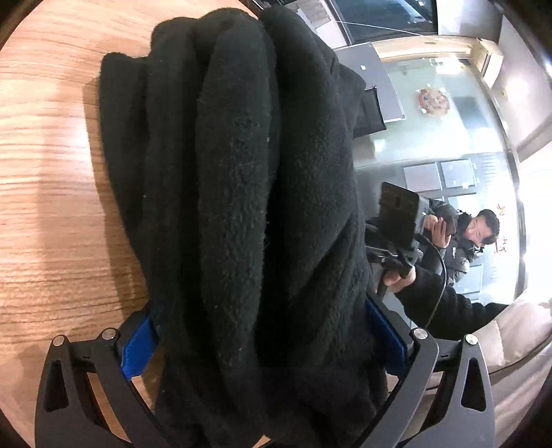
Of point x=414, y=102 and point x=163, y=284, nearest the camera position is point x=163, y=284.
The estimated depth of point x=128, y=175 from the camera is nine centimetres.
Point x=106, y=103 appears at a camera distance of eight centimetres.
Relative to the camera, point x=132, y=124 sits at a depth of nine centimetres.
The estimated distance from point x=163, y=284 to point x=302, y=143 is eight centimetres.
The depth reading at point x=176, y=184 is seven centimetres.
